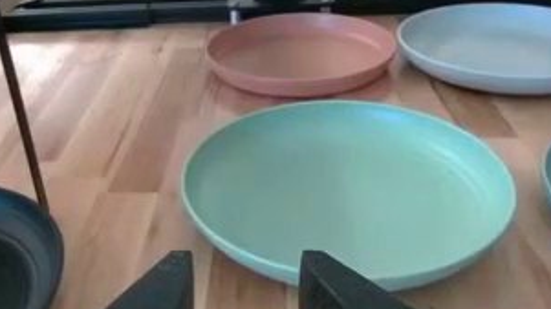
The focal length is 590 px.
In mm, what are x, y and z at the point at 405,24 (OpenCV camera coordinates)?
(130, -132, 630)

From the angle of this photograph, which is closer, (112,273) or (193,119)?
(112,273)

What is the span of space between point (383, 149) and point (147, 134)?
0.19 m

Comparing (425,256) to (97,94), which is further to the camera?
(97,94)

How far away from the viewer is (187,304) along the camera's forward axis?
0.09m

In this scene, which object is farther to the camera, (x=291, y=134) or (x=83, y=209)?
(x=291, y=134)

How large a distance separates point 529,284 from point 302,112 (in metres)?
0.20

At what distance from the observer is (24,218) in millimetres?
352

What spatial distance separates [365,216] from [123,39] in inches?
16.85

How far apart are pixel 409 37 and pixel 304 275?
0.56 meters

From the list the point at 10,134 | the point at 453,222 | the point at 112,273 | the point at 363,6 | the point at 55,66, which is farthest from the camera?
the point at 363,6

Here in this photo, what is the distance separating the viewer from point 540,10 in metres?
0.66

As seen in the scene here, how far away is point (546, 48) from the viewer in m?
0.61

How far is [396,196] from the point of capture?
403 mm

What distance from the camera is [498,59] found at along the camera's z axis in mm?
601

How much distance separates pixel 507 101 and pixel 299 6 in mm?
285

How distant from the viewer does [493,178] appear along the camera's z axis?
1.236 feet

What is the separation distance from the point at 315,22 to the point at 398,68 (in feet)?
0.40

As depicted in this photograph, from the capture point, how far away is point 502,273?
34.4 cm

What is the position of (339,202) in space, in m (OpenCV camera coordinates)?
(0.041, 0.032, 0.406)

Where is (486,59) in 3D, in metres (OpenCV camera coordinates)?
(0.199, -0.091, 0.602)

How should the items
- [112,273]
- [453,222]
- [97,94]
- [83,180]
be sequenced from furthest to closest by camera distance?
1. [97,94]
2. [83,180]
3. [453,222]
4. [112,273]

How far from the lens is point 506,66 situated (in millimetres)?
587
